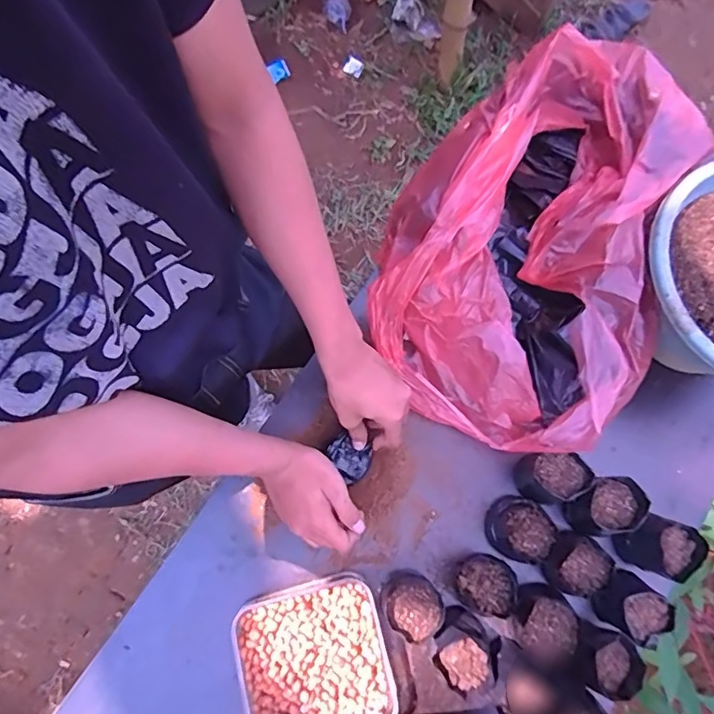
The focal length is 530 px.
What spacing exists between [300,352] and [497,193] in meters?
0.39

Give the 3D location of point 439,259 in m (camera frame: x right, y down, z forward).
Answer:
(0.093, -0.109, 0.597)

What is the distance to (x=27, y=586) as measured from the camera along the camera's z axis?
130.6 centimetres

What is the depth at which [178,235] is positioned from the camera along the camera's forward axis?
1.074ft

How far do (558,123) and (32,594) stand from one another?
1.49 metres

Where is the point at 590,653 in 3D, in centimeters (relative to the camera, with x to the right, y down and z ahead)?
(24.2, 30.8, 55.4)

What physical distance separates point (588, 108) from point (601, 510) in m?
0.46

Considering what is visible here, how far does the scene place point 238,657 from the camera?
0.56m

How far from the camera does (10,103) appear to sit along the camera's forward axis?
217mm

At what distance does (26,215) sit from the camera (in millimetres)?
240

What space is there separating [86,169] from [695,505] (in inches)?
27.89

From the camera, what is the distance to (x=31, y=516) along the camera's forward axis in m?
1.33

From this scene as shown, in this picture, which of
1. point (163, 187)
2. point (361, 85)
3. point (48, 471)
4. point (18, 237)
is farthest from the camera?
point (361, 85)

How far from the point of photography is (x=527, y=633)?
21.94 inches

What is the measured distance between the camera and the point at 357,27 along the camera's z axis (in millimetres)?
1607

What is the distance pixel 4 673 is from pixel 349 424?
1287 millimetres

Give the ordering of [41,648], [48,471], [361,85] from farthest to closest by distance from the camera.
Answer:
[361,85]
[41,648]
[48,471]

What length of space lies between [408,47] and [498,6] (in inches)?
12.00

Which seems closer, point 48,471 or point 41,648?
point 48,471

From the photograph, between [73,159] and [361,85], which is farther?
[361,85]

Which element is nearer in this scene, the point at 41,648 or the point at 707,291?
the point at 707,291

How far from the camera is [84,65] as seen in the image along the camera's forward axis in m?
0.23

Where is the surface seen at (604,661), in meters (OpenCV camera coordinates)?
(0.262, 0.322, 0.565)
